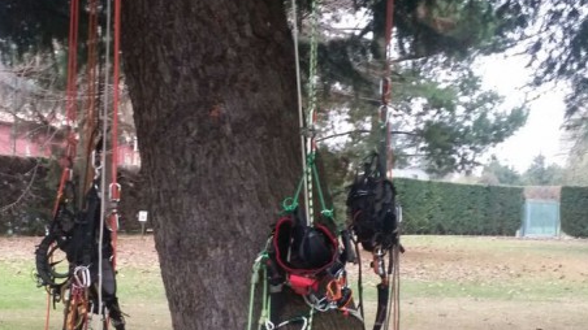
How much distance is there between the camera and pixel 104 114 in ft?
15.5

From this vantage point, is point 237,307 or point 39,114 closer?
point 237,307

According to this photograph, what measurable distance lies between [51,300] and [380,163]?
1.83 meters

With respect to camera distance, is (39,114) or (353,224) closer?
(353,224)

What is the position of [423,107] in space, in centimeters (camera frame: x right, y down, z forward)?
(244, -110, 1900)

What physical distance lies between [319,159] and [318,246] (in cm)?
95

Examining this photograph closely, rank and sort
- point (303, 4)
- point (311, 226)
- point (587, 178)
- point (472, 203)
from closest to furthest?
point (311, 226)
point (303, 4)
point (472, 203)
point (587, 178)

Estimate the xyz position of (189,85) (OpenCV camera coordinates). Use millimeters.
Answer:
(-511, -389, 4630)

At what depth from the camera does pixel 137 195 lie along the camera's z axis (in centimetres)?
2641

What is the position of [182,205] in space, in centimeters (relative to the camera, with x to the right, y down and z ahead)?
(-54, 20, 462)

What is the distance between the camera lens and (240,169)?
4.58 m

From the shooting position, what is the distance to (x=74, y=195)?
16.5 ft

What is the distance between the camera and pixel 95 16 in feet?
17.6

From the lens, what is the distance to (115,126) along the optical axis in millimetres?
4202

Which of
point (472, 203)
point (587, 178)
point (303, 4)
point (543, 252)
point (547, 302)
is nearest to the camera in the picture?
point (303, 4)

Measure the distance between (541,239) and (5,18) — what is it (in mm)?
35054

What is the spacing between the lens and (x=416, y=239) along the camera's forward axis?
3304 cm

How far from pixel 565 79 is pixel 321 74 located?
173 centimetres

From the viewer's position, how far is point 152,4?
15.4 ft

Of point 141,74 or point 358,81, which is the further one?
point 358,81

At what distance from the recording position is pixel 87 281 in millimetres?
4559

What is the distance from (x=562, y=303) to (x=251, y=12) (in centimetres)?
966

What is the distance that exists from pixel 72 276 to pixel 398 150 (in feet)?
51.5
